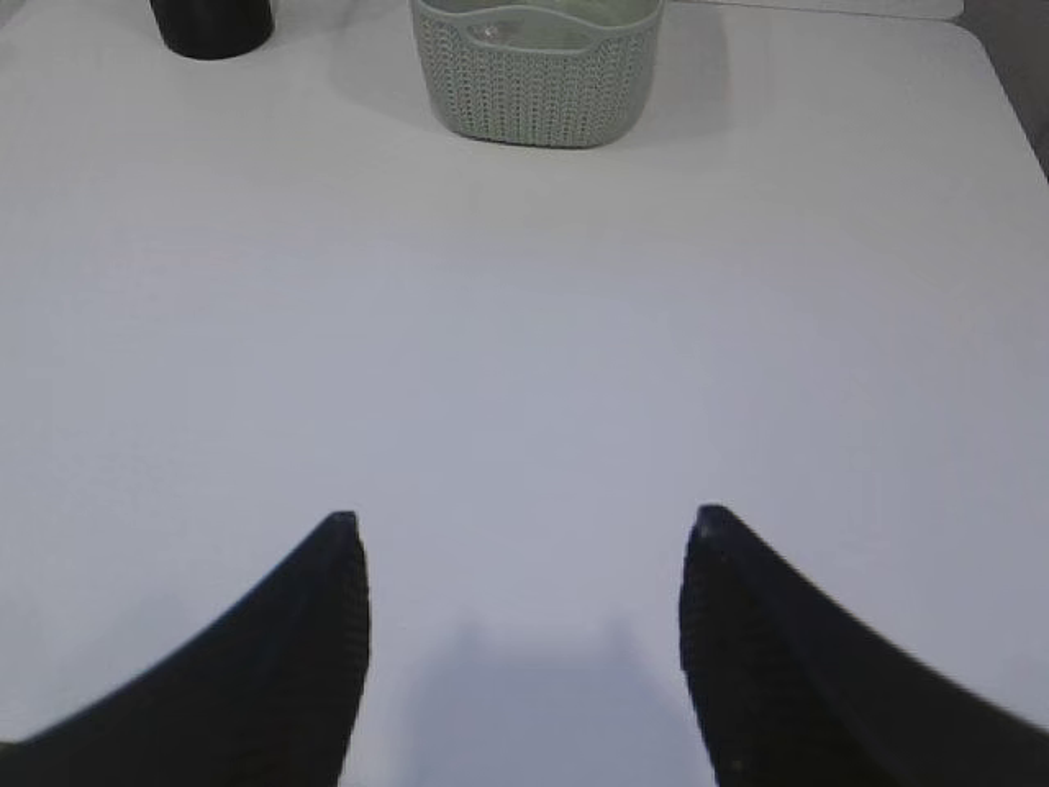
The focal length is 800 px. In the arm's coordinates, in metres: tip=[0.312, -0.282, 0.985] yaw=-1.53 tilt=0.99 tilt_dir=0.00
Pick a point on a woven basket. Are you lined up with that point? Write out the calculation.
Woven basket: pixel (535, 25)
Spot straight below the gripper: (480, 739)
Error right in the picture ≈ 0.024 m
Error up in the picture ≈ 0.353 m
Picture right, in the arm's axes = (cos(yaw), sin(yaw)) = (cos(-1.53), sin(-1.53)) = (0.041, -0.999)
Picture up, in the arm's axes = (-sin(yaw), cos(yaw)) = (0.999, 0.041)
Move = error right · picture right + error up · picture up = 0.024 · (0.041, -0.999) + 0.353 · (0.999, 0.041) = (0.354, -0.010) m
Goal = tip + move = (0.312, -0.282) + (0.354, -0.010) = (0.666, -0.292) m
Length of the move = √(0.354² + (-0.010)²) = 0.354 m
Lined up (within 0.02 m)? 0.354 ≥ 0.02, so no
